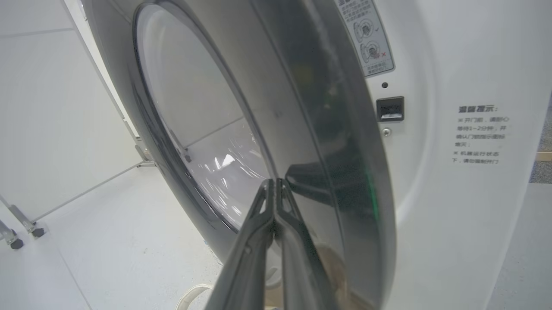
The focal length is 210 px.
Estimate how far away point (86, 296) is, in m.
0.762
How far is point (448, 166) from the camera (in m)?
0.165
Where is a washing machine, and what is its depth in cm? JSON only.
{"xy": [453, 194], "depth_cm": 17.3}
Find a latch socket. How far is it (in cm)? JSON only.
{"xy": [390, 109], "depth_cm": 18.5}
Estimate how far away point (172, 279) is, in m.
0.729
